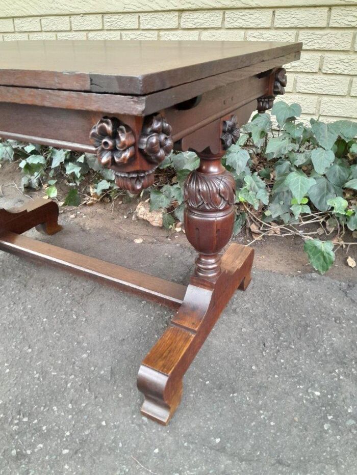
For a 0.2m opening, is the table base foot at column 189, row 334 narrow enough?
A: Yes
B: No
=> A
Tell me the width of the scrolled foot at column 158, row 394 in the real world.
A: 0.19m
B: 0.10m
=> B
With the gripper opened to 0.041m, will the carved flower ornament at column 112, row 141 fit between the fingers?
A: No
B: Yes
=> A
